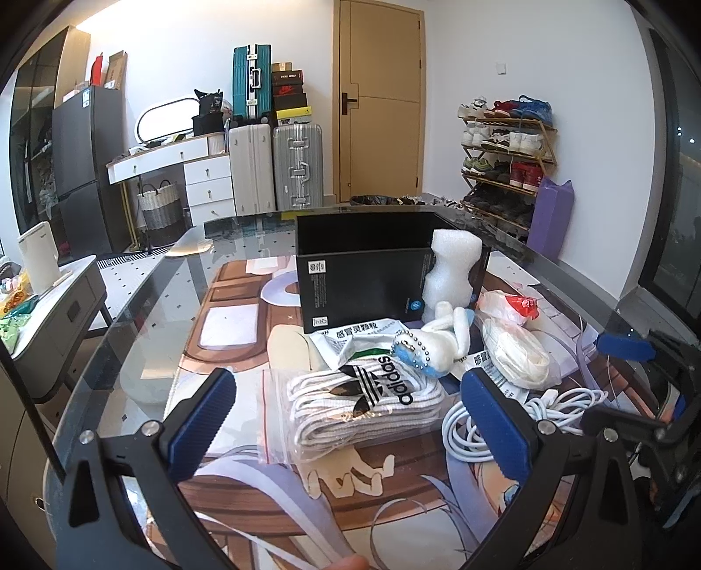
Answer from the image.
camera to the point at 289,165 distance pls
167.6cm
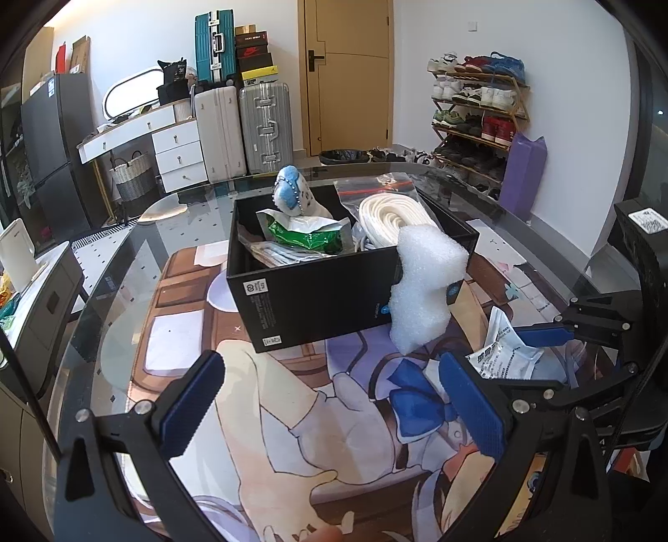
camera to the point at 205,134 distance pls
137.3cm
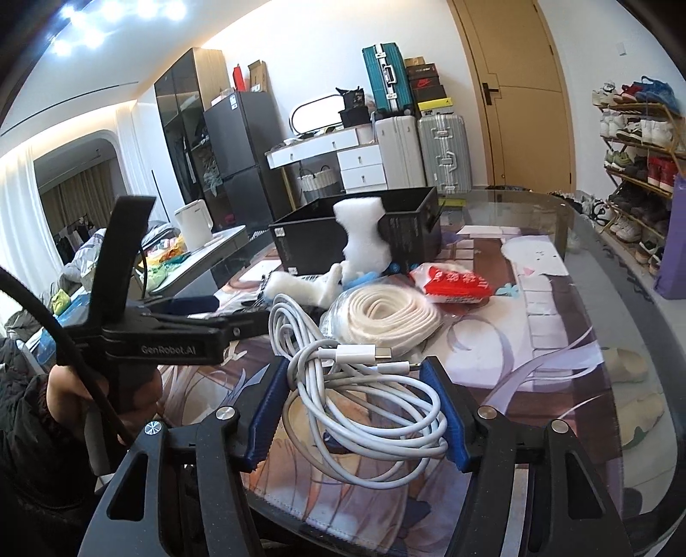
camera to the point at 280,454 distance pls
13.0cm
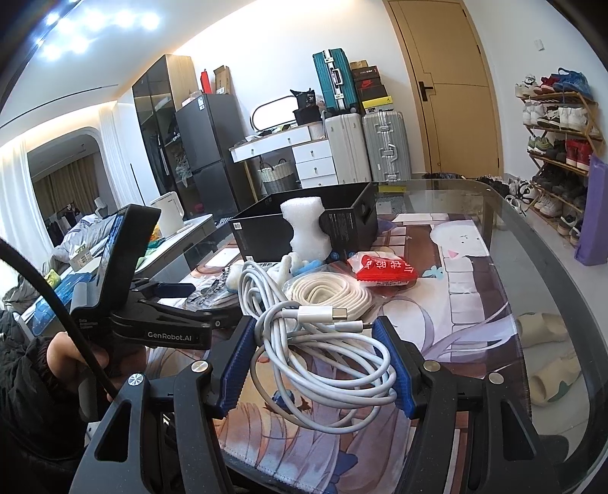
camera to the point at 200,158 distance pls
210.4cm
